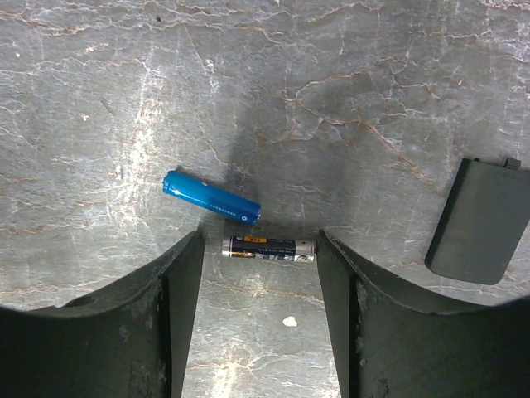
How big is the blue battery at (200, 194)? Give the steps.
Physical size ≈ 4.3 cm
Edge pixels: (164, 180), (258, 216)
Apparent size = sqrt((258 - 164)^2 + (216 - 180)^2) = 101 px
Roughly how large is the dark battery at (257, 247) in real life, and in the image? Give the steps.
Physical size ≈ 4.2 cm
Edge pixels: (222, 245), (314, 252)
Apparent size = sqrt((314 - 222)^2 + (252 - 245)^2) = 92 px
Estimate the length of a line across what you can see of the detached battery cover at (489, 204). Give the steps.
Physical size ≈ 5.8 cm
Edge pixels: (462, 279), (506, 162)
Apparent size = sqrt((506 - 462)^2 + (279 - 162)^2) = 125 px
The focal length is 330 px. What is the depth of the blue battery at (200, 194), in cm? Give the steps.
Depth = focal length * physical size / apparent size = 330 * 4.3 / 101 = 14.0 cm
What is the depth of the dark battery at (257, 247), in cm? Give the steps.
Depth = focal length * physical size / apparent size = 330 * 4.2 / 92 = 15.1 cm
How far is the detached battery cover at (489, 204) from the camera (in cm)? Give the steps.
Depth = focal length * physical size / apparent size = 330 * 5.8 / 125 = 15.3 cm
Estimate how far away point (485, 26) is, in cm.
12.9
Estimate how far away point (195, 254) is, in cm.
13.8
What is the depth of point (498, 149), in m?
0.143
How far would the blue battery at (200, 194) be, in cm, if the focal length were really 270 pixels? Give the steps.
Depth = focal length * physical size / apparent size = 270 * 4.3 / 101 = 11.5 cm
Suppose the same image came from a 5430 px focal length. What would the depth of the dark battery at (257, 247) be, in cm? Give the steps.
Depth = focal length * physical size / apparent size = 5430 * 4.2 / 92 = 247.9 cm
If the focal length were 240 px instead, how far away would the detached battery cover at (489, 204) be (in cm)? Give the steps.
Depth = focal length * physical size / apparent size = 240 * 5.8 / 125 = 11.1 cm
